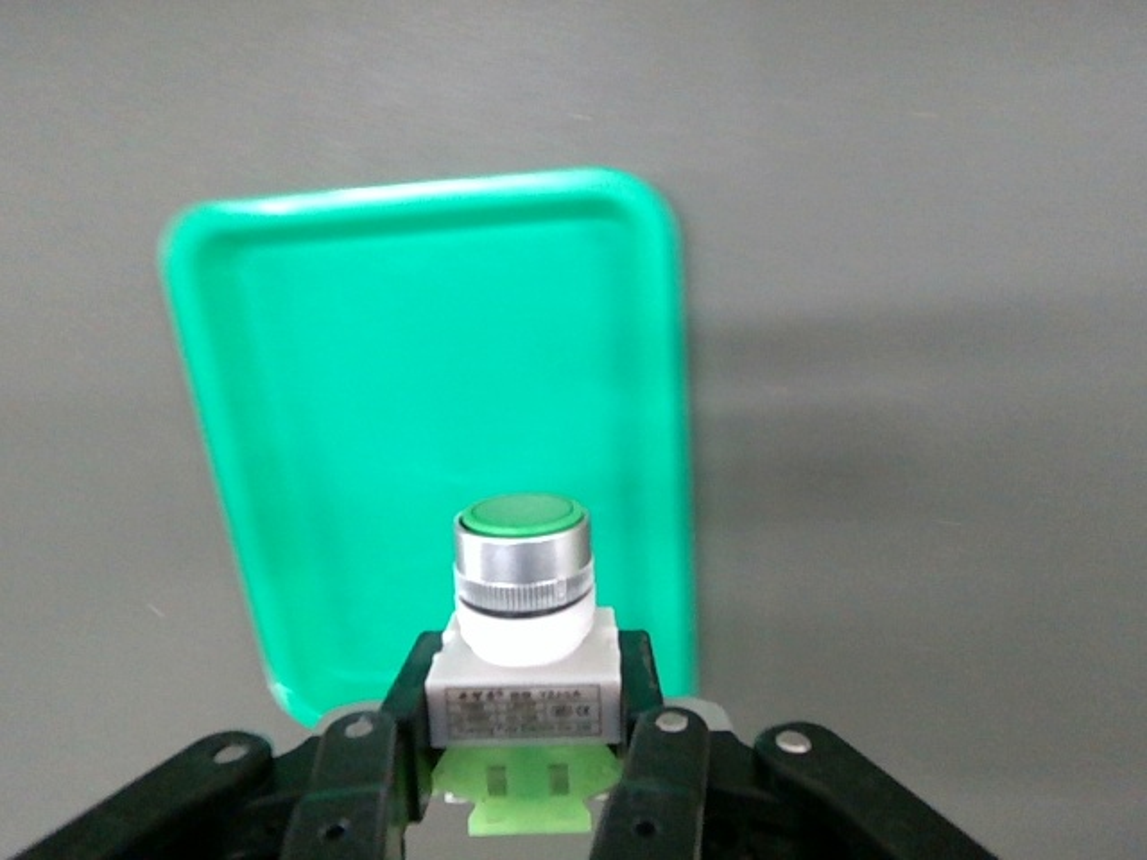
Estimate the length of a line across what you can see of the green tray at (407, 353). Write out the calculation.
Physical size ≈ 26.6 cm
Edge pixels: (213, 467), (685, 426)
Apparent size = √((685 - 213)² + (467 - 426)²) = 474 px
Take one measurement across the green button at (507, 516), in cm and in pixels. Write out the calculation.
Physical size ≈ 2.6 cm
Edge pixels: (461, 516), (583, 516)
Apparent size = 583 - 461 = 122 px
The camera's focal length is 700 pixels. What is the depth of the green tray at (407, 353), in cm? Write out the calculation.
Depth = focal length × physical size / apparent size = 700 × 26.6 / 474 = 39.3 cm
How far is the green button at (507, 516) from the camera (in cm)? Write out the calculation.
Depth = focal length × physical size / apparent size = 700 × 2.6 / 122 = 14.9 cm
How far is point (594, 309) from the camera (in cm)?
37.6
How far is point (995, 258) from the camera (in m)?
0.355
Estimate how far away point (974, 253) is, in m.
0.354
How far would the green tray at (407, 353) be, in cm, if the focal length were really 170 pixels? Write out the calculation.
Depth = focal length × physical size / apparent size = 170 × 26.6 / 474 = 9.5 cm
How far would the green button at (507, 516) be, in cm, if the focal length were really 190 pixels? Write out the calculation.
Depth = focal length × physical size / apparent size = 190 × 2.6 / 122 = 4.0 cm
